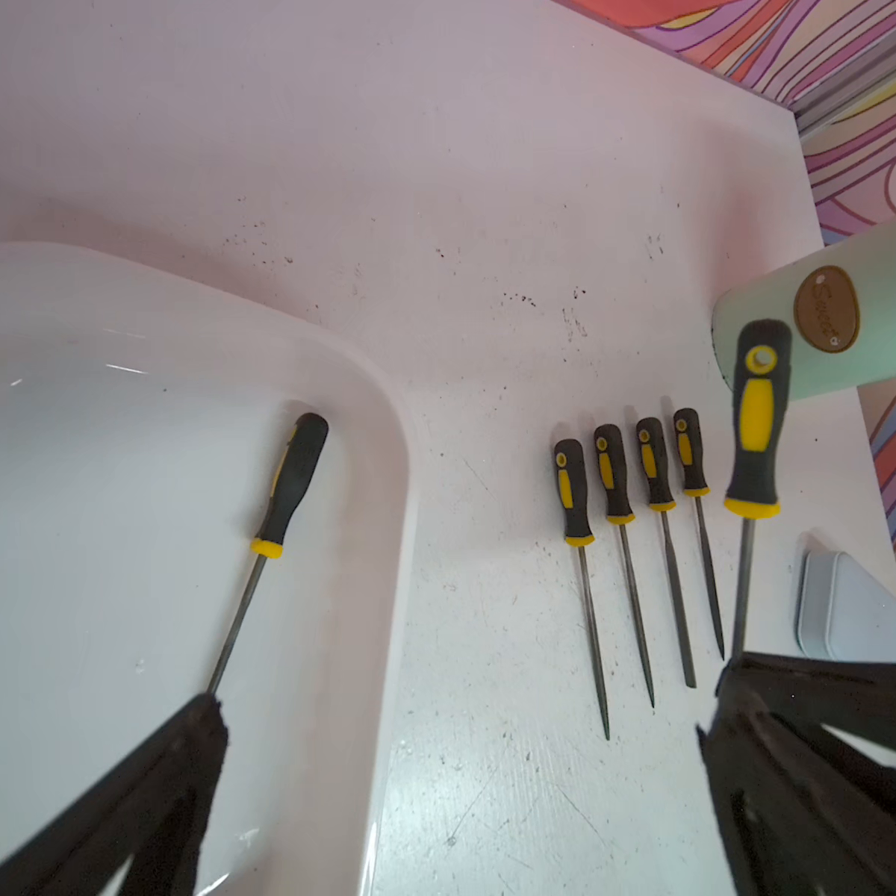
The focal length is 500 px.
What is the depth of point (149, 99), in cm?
23.4
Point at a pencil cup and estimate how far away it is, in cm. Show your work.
Location: (872, 300)
Edges: (841, 242), (873, 382)
Apparent span = sqrt((873 - 841)**2 + (382 - 242)**2) = 144 px
Actual span ~ 9.6 cm
Depth = focal length * actual span / apparent span = 500 * 9.6 / 144 = 33.3 cm
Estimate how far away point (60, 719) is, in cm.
18.3
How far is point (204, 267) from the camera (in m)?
0.233
